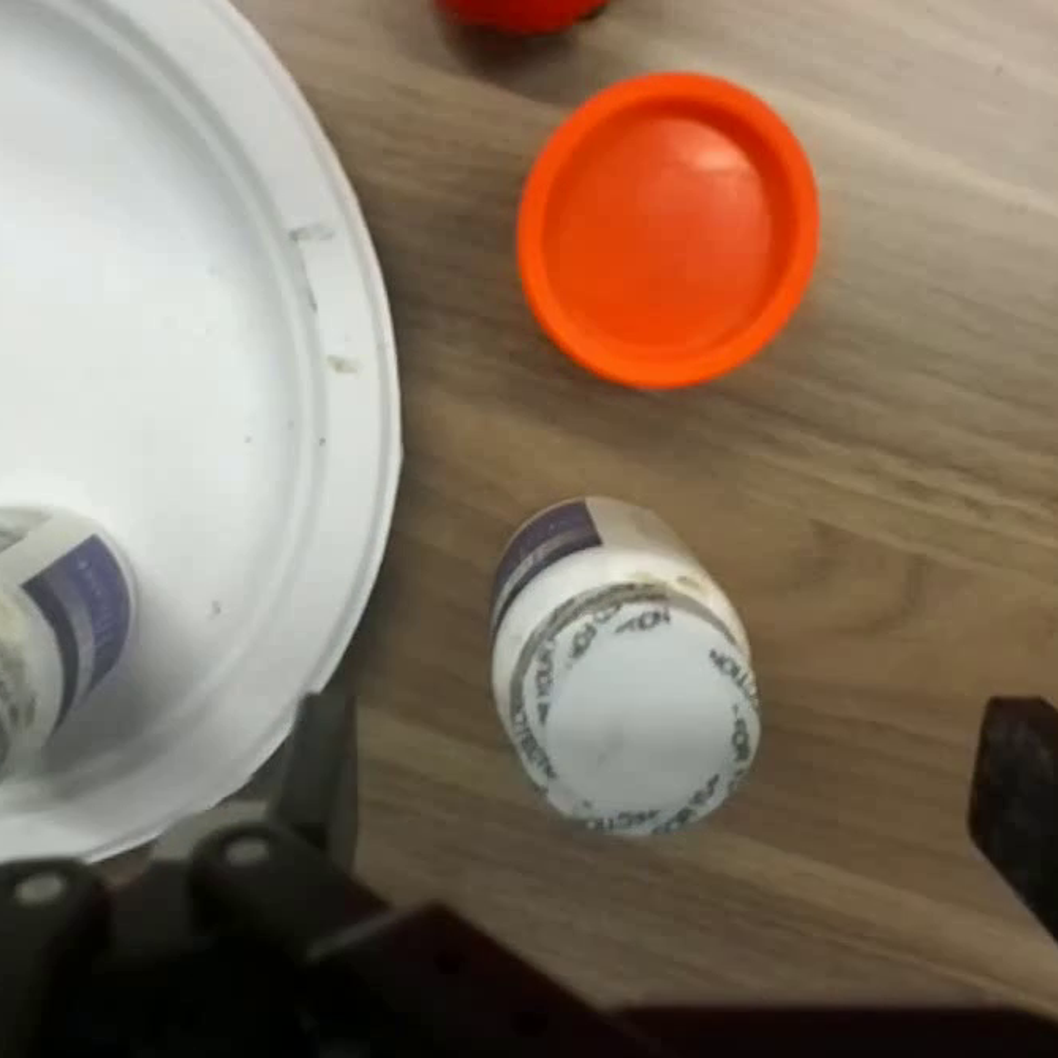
<question>Could you tell me the width of the cap at 668,219? Round it.</question>
<answer>5 cm.</answer>
